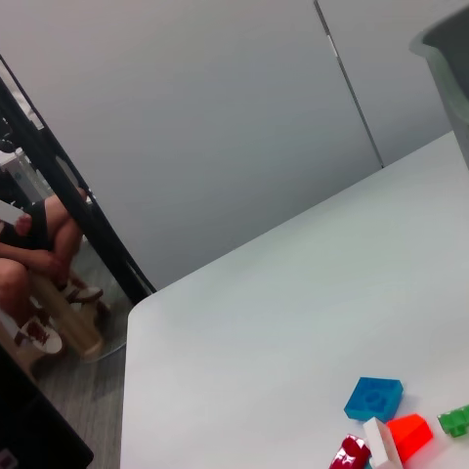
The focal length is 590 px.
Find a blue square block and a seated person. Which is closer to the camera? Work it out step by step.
Blue square block: pixel (375, 399), depth: about 40.0 cm
Seated person: pixel (12, 245), depth: about 211.4 cm
Comparison: 40.0 < 211.4
Answer: blue square block
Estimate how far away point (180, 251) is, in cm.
86.1
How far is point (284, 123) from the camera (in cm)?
78.9
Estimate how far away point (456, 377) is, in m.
0.396
